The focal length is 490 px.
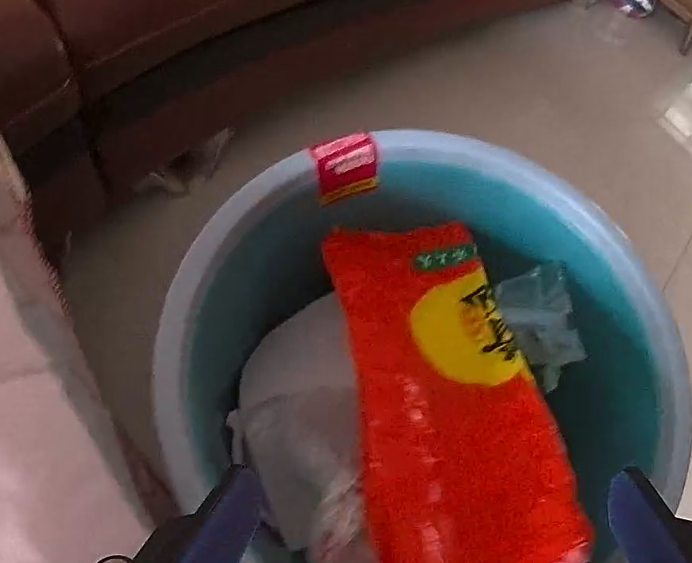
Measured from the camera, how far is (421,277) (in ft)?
0.786

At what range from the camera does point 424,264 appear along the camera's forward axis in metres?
0.246

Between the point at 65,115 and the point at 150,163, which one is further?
the point at 150,163

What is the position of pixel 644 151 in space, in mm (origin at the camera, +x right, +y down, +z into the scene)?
(684, -332, 974)

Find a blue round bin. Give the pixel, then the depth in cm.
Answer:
[656,313], 20.2 cm

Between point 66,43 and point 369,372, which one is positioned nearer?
point 369,372

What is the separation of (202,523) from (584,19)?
163.3 centimetres

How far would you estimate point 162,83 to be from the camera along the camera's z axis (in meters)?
0.477

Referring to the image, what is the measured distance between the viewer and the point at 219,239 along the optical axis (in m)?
0.189

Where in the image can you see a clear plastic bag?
(303, 432)

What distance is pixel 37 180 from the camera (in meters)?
0.432

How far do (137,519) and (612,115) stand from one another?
1.227 meters

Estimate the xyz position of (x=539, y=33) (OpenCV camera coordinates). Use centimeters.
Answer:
(47.9, -68.6, 112.2)

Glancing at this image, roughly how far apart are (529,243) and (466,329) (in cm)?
7.5

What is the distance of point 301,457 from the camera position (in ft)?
0.601

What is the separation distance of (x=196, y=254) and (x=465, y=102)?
2.780 ft

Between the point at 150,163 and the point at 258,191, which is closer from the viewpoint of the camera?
the point at 258,191

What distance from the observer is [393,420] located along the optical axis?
0.597ft

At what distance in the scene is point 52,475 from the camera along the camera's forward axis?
10.0 cm
